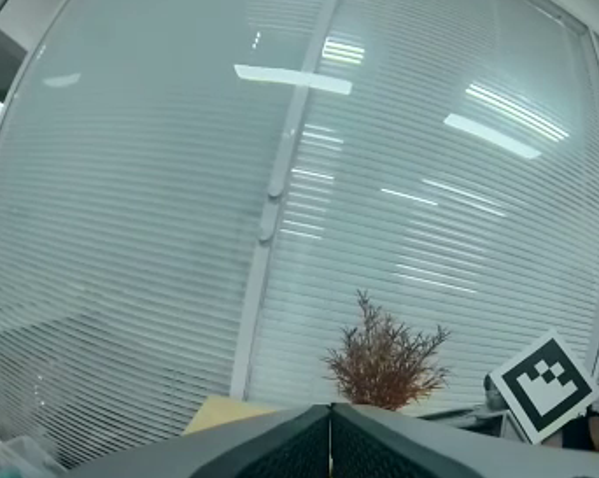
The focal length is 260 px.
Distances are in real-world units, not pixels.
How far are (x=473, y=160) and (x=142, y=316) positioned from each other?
89.8 cm

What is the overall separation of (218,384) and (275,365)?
0.147m

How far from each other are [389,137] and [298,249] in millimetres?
344

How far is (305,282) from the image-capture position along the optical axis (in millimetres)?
570

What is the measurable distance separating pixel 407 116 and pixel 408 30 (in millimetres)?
306

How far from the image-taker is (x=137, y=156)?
61.4cm

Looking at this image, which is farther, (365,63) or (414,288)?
(365,63)

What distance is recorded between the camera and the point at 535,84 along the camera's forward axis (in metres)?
0.597

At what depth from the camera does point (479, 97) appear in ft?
1.962

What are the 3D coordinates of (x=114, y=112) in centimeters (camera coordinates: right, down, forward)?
(-50.4, -34.9, 63.2)

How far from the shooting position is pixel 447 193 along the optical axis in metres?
0.573

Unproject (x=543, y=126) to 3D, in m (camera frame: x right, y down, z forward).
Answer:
(0.716, -0.365, 0.580)

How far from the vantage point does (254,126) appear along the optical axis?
23.93 inches

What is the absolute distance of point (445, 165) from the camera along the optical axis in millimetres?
581

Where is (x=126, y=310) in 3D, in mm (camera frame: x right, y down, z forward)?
(-422, 163, 577)

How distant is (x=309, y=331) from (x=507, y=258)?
0.528m

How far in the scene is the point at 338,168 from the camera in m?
0.593

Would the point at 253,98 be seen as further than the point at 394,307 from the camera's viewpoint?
Yes

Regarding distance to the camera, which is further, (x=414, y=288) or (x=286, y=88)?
(x=286, y=88)

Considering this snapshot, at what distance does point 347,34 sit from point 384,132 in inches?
12.50

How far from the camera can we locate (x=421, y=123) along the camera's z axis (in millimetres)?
596
